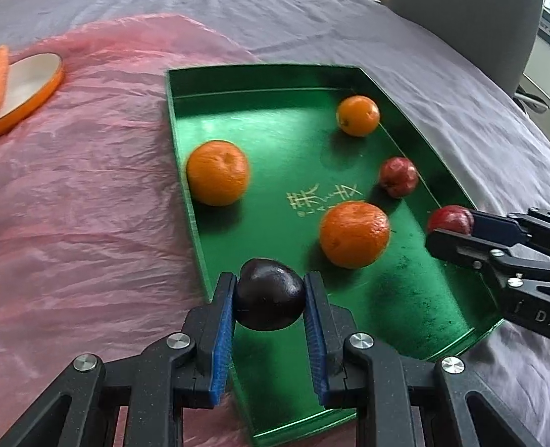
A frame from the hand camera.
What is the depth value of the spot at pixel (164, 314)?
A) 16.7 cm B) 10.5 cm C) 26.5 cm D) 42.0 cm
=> A)
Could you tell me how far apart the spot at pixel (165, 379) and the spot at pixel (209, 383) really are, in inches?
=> 0.4 in
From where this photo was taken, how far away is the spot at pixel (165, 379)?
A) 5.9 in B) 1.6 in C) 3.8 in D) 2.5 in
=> D)
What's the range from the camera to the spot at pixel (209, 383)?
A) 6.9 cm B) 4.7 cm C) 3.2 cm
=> A)
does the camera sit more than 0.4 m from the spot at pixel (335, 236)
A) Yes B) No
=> B)
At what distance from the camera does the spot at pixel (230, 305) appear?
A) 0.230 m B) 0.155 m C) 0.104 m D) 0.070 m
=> C)
